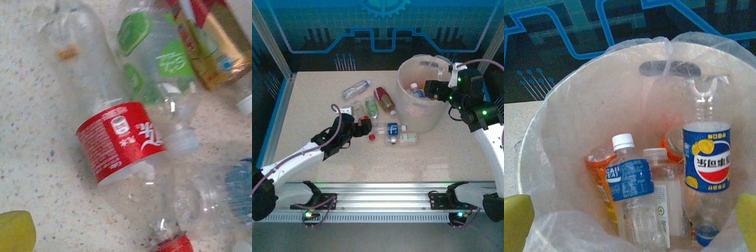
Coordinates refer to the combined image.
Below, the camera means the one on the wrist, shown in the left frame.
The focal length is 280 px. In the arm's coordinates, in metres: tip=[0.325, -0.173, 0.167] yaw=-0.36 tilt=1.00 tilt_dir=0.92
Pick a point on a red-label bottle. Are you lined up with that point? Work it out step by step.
Red-label bottle: at (120, 145)
Going straight down, the gripper lands at: (92, 246)
Error right in the image ≈ 0.002 m
Error up in the image ≈ 0.066 m
Image right, in the arm's axes = (cos(yaw), sin(yaw)) = (cos(-0.36), sin(-0.36)) = (0.936, -0.352)
Image up, in the arm's axes = (-sin(yaw), cos(yaw)) = (0.352, 0.936)
Move = error right × image right + error up × image up = 0.002 × (0.936, -0.352) + 0.066 × (0.352, 0.936) = (0.025, 0.061) m
Target = tip + move = (0.325, -0.173) + (0.025, 0.061) = (0.350, -0.112) m
Distance to move = √(0.025² + 0.061²) = 0.066 m
Lined up (within 0.02 m)? 0.066 ≥ 0.02, so no
